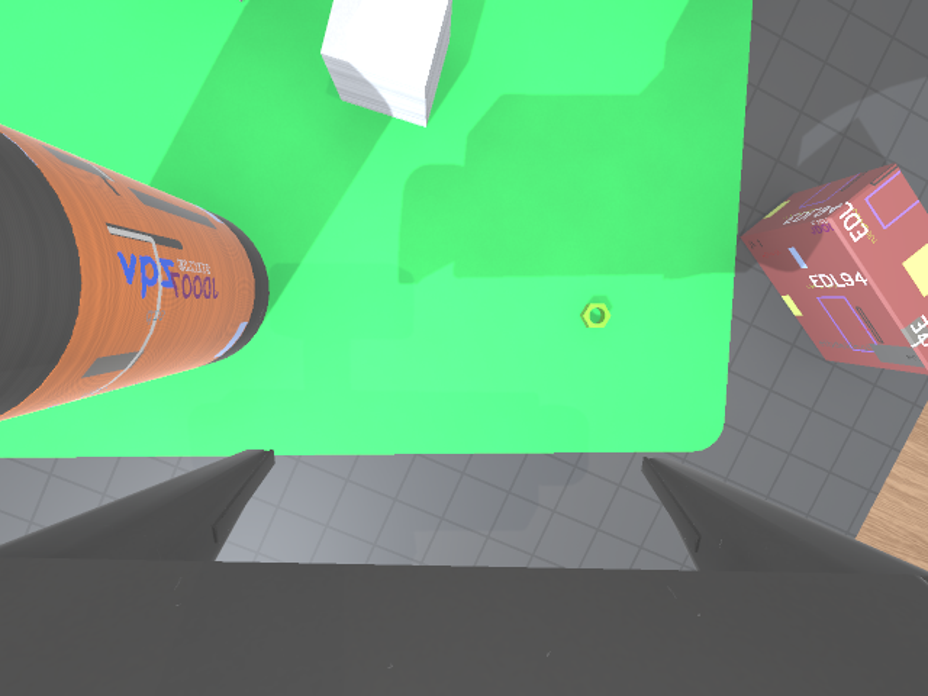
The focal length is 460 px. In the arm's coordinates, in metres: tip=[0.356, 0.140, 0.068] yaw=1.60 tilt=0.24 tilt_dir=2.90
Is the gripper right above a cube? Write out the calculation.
Cube: pixel (387, 54)
Where the gripper would land: (448, 399)
Gap right in the picture ≈ -0.023 m
Gap up in the picture ≈ 0.114 m
Picture right, in the arm's axes = (cos(yaw), sin(yaw)) = (cos(1.60), sin(1.60)) = (-0.029, 1.000)
Picture up, in the arm's axes = (-sin(yaw), cos(yaw)) = (-1.000, -0.029)
Move = gap right × picture right + gap up × picture up = -0.023 × (-0.029, 1.000) + 0.114 × (-1.000, -0.029) = (-0.113, -0.026) m
Target = tip + move = (0.356, 0.140) + (-0.113, -0.026) = (0.243, 0.114) m
Distance to move = √((-0.113)² + (-0.026)²) = 0.116 m
Lined up (within 0.02 m)? 0.116 ≥ 0.02, so no
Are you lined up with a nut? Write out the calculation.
Nut: pixel (602, 319)
Where the gripper would land: (448, 399)
Gap right in the picture ≈ 0.061 m
Gap up in the picture ≈ 0.033 m
Picture right, in the arm's axes = (cos(yaw), sin(yaw)) = (cos(1.60), sin(1.60)) = (-0.029, 1.000)
Picture up, in the arm's axes = (-sin(yaw), cos(yaw)) = (-1.000, -0.029)
Move = gap right × picture right + gap up × picture up = 0.061 × (-0.029, 1.000) + 0.033 × (-1.000, -0.029) = (-0.035, 0.060) m
Target = tip + move = (0.356, 0.140) + (-0.035, 0.060) = (0.321, 0.200) m
Distance to move = √((-0.035)² + 0.060²) = 0.069 m
Lined up (within 0.02 m)? 0.069 ≥ 0.02, so no
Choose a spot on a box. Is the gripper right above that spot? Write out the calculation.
Box: pixel (853, 267)
Where the gripper would land: (448, 399)
Gap right in the picture ≈ 0.130 m
Gap up in the picture ≈ 0.053 m
Picture right, in the arm's axes = (cos(yaw), sin(yaw)) = (cos(1.60), sin(1.60)) = (-0.029, 1.000)
Picture up, in the arm's axes = (-sin(yaw), cos(yaw)) = (-1.000, -0.029)
Move = gap right × picture right + gap up × picture up = 0.130 × (-0.029, 1.000) + 0.053 × (-1.000, -0.029) = (-0.057, 0.128) m
Target = tip + move = (0.356, 0.140) + (-0.057, 0.128) = (0.299, 0.268) m
Distance to move = √((-0.057)² + 0.128²) = 0.140 m
Lined up (within 0.02 m)? 0.140 ≥ 0.02, so no
